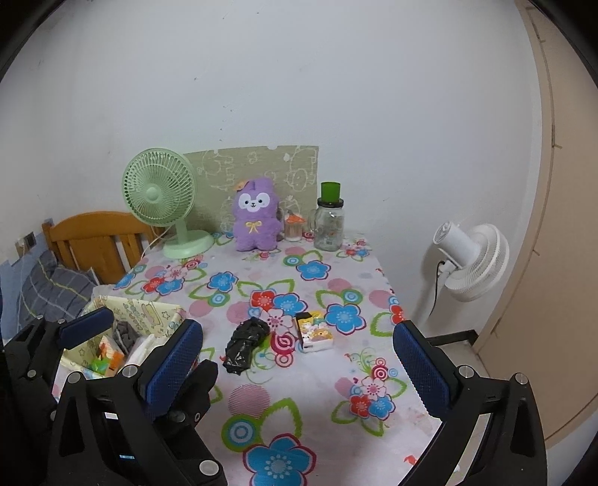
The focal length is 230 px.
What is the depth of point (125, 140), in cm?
58.6
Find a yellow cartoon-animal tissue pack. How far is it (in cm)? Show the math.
Position in the image: (316, 336)
Endpoints: (298, 335), (329, 326)
Size in the image = sqrt((329 - 298)^2 + (335 - 326)^2) = 32 px
True size ≈ 5.2 cm
Depth = focal length * true size / size in the image = 230 * 5.2 / 32 = 37.4 cm
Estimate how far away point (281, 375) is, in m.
0.309
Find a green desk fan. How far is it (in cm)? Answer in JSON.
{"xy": [159, 181], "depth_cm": 46.8}
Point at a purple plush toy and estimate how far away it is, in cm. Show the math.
Position in the image: (256, 228)
Endpoints: (234, 215), (276, 213)
Size in the image = sqrt((276 - 234)^2 + (215 - 213)^2) = 42 px
True size ≈ 12.3 cm
Depth = focal length * true size / size in the image = 230 * 12.3 / 42 = 67.4 cm
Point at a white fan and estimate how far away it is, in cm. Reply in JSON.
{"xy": [478, 254], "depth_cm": 57.5}
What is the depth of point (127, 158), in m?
0.622
